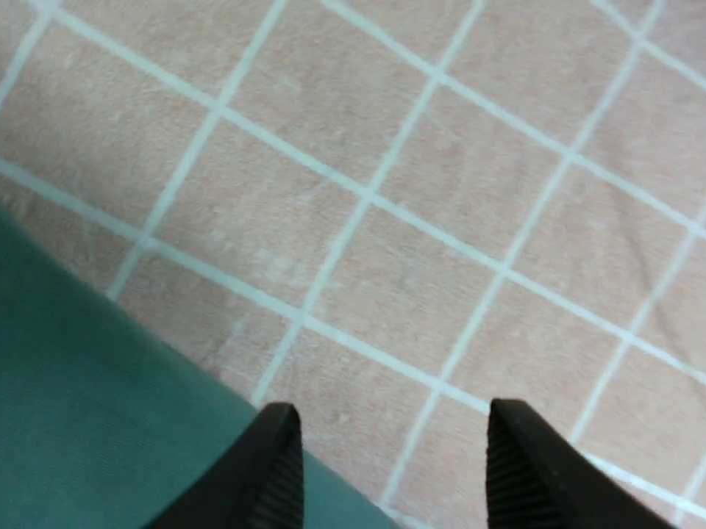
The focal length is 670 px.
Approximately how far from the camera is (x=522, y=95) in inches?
7.79

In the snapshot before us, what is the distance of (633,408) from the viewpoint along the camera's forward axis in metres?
0.21

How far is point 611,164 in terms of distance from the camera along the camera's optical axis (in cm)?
20.4

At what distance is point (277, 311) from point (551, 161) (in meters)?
0.09

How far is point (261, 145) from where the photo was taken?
0.611 feet

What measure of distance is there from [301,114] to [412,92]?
3.3 centimetres

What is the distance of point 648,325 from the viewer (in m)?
0.21

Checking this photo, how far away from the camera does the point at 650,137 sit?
0.676 ft

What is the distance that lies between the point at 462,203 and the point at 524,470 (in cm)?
11.5

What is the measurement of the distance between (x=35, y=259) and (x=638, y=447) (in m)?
0.19

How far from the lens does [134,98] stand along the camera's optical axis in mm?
180

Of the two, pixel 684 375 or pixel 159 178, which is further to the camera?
pixel 684 375

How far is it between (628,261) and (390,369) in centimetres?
8.3

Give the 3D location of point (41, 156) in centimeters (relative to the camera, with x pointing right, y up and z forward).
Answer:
(-8.0, 2.8, 17.7)

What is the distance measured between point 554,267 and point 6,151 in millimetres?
156

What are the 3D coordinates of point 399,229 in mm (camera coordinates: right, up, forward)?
(14, 10, 194)

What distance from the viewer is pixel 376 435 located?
197 millimetres

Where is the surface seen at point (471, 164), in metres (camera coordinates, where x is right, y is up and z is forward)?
(0.035, 0.030, 0.197)

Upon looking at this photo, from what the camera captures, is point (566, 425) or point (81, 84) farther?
point (566, 425)

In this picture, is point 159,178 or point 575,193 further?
point 575,193

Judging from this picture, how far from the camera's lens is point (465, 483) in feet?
0.67
